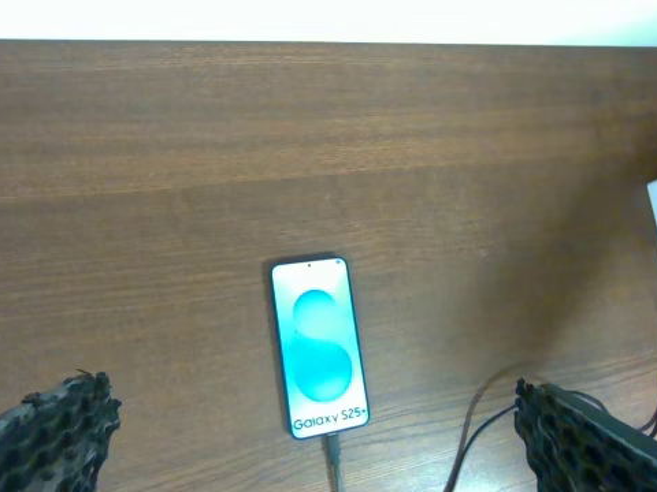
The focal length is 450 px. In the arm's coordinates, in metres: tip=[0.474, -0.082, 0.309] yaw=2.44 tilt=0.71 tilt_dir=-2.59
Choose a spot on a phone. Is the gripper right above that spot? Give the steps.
Phone: at (319, 343)
Where the gripper would land: (230, 357)
Offset right in the image: about 0.079 m
Offset up in the image: about 0.013 m
Image right, in the arm's axes = (cos(yaw), sin(yaw)) = (cos(2.44), sin(2.44)) = (-0.764, 0.645)
Image up, in the arm's axes = (-sin(yaw), cos(yaw)) = (-0.645, -0.764)
Move = offset right * image right + offset up * image up = 0.079 * (-0.764, 0.645) + 0.013 * (-0.645, -0.764) = (-0.069, 0.041) m
Goal = tip + move = (0.474, -0.082) + (-0.069, 0.041) = (0.405, -0.041) m
Distance to move = sqrt((-0.069)^2 + 0.041^2) = 0.080 m
Lined up (within 0.02 m)? 0.080 >= 0.02, so no
